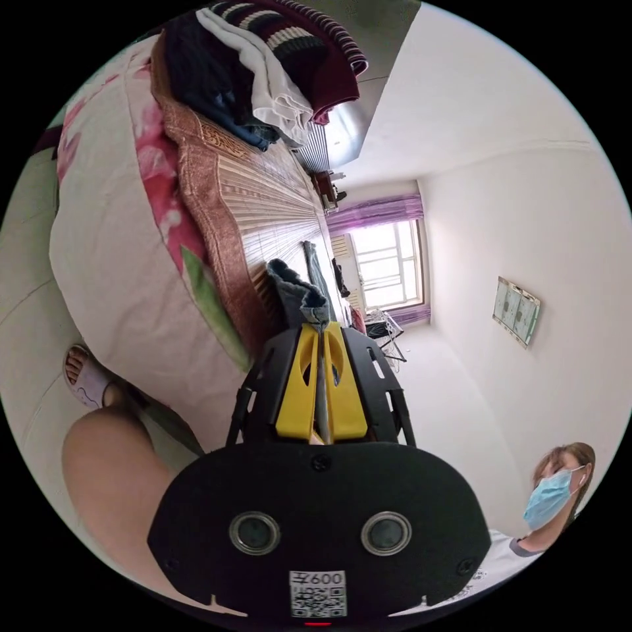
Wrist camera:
farther of the spot at pixel <388, 331> and the spot at pixel <474, 239> = The spot at pixel <388, 331>.
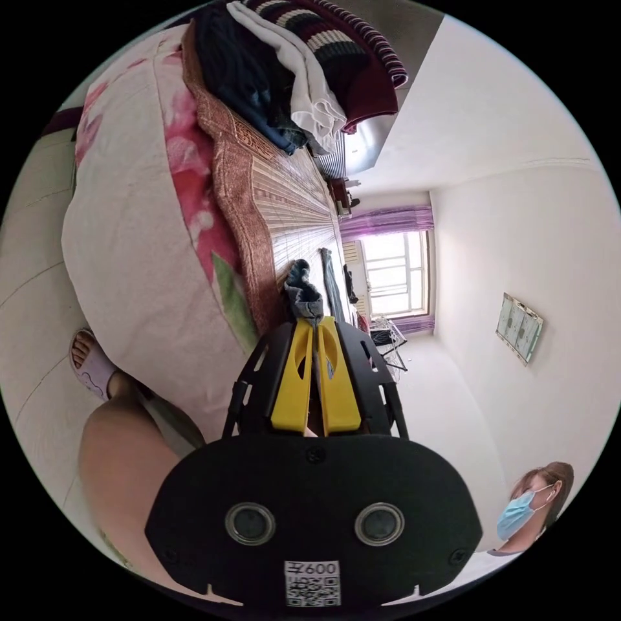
farther of the spot at pixel <448, 227> and the spot at pixel <398, 179> = The spot at pixel <448, 227>.
